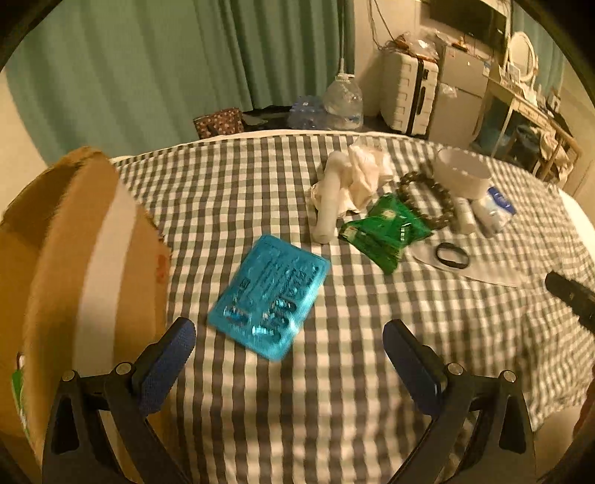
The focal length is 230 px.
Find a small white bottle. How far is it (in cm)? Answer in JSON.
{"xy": [465, 220], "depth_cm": 18.8}
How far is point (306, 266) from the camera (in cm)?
19.1
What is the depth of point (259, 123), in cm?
136.6
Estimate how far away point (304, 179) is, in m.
0.25
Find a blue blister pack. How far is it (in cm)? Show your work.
Position in the image: (267, 301)
Opposite edges: (236, 273), (306, 315)
Apparent size = sqrt((306 - 236)^2 + (315 - 273)^2) = 82 px
Physical size: about 6.7 cm
Depth = focal length * physical size / apparent size = 230 * 6.7 / 82 = 18.8 cm
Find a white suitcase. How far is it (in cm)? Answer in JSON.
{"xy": [409, 79], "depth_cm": 90.8}
